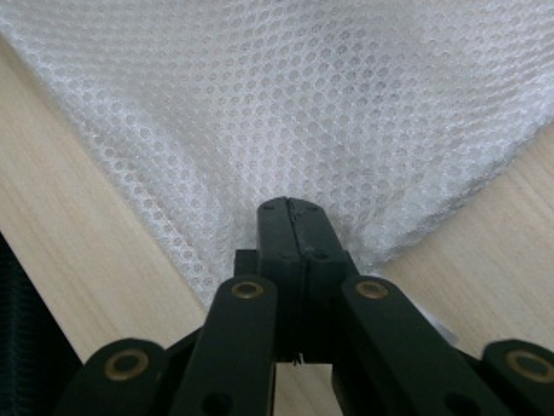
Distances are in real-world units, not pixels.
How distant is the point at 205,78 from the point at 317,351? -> My estimate is 3.0 inches.
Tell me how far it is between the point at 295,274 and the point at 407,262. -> Close to 2.0 inches.
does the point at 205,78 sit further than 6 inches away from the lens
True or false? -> false
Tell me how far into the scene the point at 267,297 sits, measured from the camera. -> It's about 2.4 inches away.
